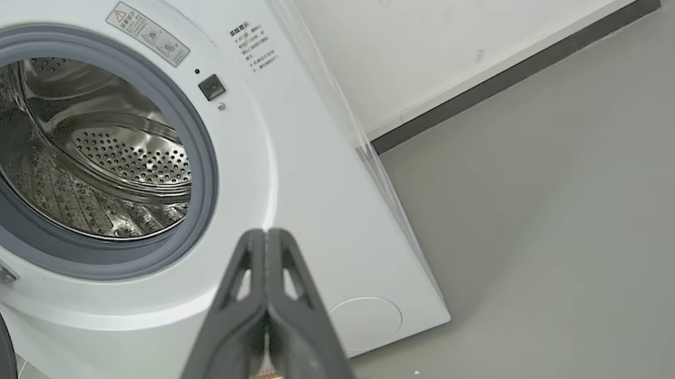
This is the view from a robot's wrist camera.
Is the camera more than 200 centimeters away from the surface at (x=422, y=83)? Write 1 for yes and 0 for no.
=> 0
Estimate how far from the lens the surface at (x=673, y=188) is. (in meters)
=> ~0.717 meters
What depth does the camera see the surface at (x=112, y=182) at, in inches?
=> ~35.2 inches
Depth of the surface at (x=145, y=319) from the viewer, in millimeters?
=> ~613 millimeters
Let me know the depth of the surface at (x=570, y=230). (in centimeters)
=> ~74.0 centimeters
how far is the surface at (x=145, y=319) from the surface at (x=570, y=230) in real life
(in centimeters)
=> ~65.3 centimeters
